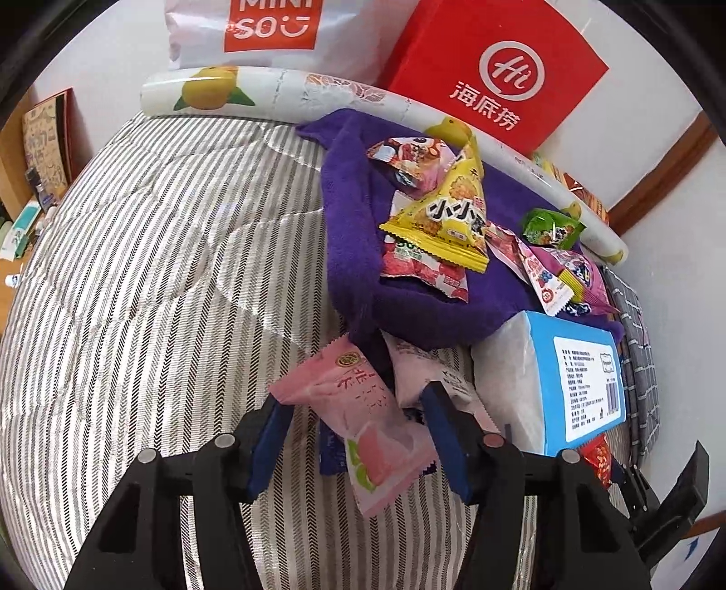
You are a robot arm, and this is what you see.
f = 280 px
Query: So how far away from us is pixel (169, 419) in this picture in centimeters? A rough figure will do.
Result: 11
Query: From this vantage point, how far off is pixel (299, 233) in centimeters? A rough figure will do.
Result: 18
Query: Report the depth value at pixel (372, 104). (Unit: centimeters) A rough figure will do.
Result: 21
